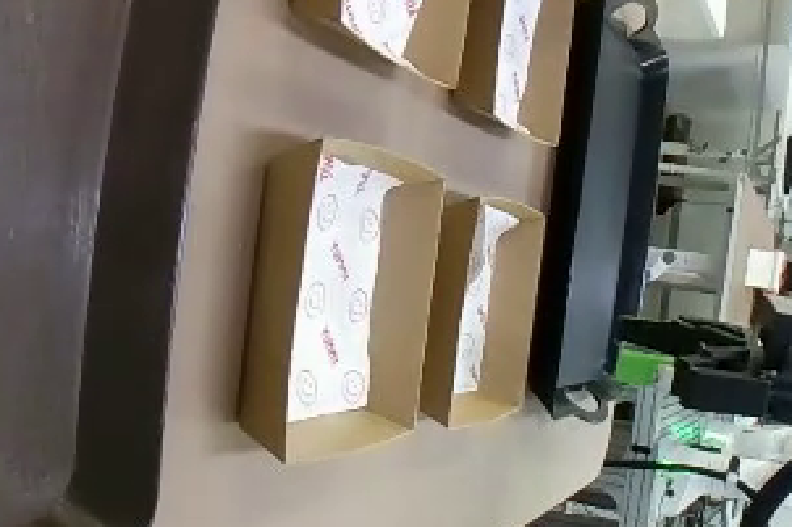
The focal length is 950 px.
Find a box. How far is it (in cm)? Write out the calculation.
Pixel: (410, 229)
Opposite edges: (321, 457), (359, 144)
Apparent size = sqrt((359 - 321)**2 + (457 - 144)**2) = 315 px
Actual size ~ 15.6 cm
Depth = focal length * actual size / apparent size = 950 * 15.6 / 315 = 47.0 cm
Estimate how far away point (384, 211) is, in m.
0.51
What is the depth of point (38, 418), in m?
0.29
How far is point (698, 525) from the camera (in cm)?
263.7
